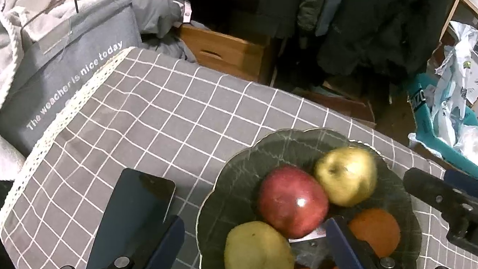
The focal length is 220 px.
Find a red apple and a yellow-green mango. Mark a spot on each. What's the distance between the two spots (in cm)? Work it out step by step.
Red apple: pixel (292, 201), depth ≈ 18.5 cm
Yellow-green mango: pixel (259, 263), depth ≈ 16.1 cm
Gap across the image ≈ 5.5 cm
Depth gap = 18.5 − 16.1 = 2.4 cm
Distance = √(gap across the image² + depth gap²) = √(5.5² + 2.4²) = 6.0 cm
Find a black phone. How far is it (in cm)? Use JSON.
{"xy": [130, 214], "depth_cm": 20.8}
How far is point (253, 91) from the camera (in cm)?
29.8
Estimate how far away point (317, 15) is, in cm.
39.9
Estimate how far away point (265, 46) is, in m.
0.63
